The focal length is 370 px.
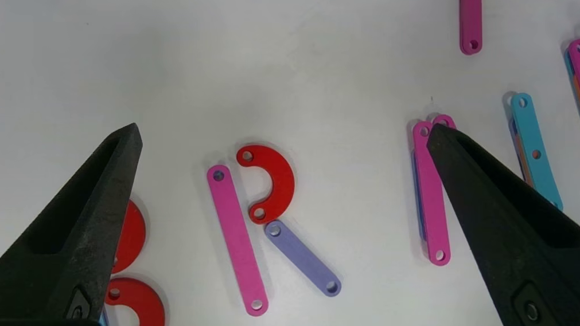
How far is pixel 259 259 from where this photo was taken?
0.33 metres

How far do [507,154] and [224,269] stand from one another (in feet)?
0.94

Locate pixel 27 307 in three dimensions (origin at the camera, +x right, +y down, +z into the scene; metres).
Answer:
(-0.047, 0.026, 0.063)

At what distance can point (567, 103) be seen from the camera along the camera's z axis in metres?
0.38

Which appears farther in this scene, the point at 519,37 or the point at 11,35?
the point at 519,37

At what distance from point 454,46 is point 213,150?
24.8cm

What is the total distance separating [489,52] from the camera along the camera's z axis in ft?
1.21

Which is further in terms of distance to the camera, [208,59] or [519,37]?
[519,37]

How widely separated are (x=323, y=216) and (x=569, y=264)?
0.26 meters

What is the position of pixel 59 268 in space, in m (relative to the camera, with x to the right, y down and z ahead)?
(-0.045, 0.021, 0.070)

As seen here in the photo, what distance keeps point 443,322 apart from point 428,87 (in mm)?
217

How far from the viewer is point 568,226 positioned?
0.09 m

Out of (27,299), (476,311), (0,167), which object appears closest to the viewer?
(27,299)

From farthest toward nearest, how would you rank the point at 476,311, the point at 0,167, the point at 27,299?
1. the point at 476,311
2. the point at 0,167
3. the point at 27,299

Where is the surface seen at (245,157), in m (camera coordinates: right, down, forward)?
(-0.039, -0.005, 0.324)

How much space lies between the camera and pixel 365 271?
342mm

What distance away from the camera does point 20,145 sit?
0.951 feet

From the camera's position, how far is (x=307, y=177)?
334 millimetres

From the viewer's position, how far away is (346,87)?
341 millimetres

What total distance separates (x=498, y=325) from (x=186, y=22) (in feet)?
1.31

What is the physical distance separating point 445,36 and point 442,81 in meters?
0.04

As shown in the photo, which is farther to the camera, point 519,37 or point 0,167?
point 519,37

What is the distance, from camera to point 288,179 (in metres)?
0.32
